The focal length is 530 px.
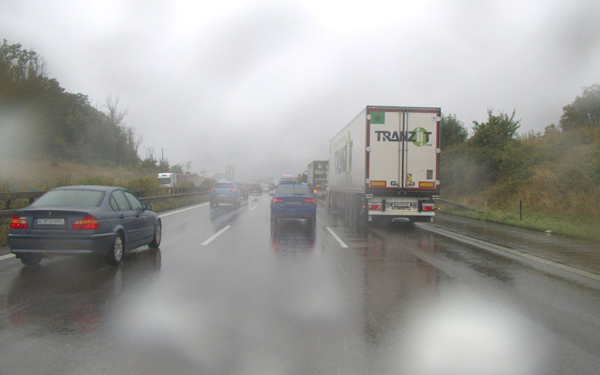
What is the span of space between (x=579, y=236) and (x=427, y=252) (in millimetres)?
7217

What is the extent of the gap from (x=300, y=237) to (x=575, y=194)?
45.4 ft

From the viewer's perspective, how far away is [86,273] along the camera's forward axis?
28.6ft

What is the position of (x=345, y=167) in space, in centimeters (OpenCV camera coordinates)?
(156, -65, 1820)

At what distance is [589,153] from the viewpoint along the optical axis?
1062 inches

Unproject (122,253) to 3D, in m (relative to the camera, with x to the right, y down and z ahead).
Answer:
(-3.29, 1.17, 9.86)

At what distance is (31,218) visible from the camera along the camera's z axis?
8.33 metres

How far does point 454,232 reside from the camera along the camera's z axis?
1781cm

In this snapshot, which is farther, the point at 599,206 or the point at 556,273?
the point at 599,206

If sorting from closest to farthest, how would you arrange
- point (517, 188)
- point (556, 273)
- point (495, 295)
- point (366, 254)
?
point (495, 295)
point (556, 273)
point (366, 254)
point (517, 188)

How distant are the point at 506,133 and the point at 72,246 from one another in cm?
3374

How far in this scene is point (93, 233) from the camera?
879 centimetres

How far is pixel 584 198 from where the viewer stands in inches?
926

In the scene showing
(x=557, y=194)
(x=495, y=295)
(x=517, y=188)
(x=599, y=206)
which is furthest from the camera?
(x=517, y=188)

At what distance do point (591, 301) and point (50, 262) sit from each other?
26.3 ft

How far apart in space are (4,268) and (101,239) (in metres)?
1.47

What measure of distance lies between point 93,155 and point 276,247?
36.0ft

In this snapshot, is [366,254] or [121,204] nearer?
[121,204]

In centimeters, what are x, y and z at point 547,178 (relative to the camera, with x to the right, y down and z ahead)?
(1279, -43, 2739)

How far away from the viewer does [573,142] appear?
101 ft

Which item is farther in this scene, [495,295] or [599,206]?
[599,206]

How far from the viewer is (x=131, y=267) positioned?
9.65 m

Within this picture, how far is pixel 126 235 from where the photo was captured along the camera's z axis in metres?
9.93
